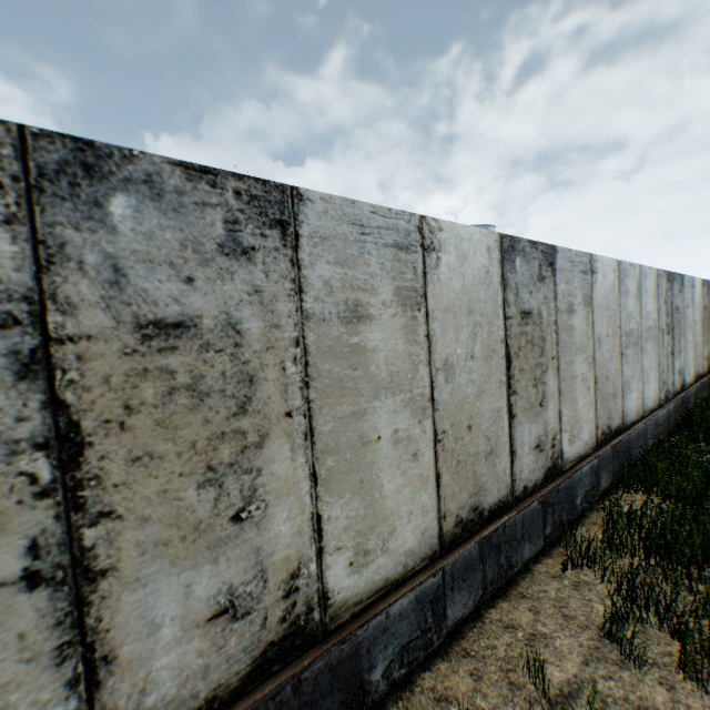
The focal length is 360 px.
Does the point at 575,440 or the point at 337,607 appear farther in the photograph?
the point at 575,440

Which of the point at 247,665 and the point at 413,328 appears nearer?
the point at 247,665

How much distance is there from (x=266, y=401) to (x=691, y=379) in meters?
12.4

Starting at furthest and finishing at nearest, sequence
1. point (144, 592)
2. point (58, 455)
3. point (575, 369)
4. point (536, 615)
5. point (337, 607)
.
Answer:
point (575, 369) → point (536, 615) → point (337, 607) → point (144, 592) → point (58, 455)

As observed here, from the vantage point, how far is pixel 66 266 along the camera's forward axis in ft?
5.06

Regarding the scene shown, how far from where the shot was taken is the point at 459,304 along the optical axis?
10.7 feet

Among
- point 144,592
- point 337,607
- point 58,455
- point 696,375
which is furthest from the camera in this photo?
point 696,375

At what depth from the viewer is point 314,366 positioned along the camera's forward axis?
232 centimetres

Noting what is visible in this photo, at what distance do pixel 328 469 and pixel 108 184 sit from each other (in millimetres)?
1980

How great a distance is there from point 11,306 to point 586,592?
5.18 meters

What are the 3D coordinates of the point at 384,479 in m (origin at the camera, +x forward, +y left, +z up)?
(2.70, -0.22, -0.95)

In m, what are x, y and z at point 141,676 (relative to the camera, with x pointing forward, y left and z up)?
(1.72, 1.04, -1.56)

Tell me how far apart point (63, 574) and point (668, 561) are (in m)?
5.63

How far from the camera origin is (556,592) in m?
3.74

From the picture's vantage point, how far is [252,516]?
206 centimetres

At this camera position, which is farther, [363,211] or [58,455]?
[363,211]

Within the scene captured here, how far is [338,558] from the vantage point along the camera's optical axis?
2.44m

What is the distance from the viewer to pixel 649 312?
7.14 metres

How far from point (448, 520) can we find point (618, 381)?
4.70m

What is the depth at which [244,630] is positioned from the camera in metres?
2.04

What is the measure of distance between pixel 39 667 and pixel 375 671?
2.11 meters

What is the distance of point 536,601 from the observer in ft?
11.9

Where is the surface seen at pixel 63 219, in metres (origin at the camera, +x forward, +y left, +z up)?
(1.54, 1.26, 0.59)
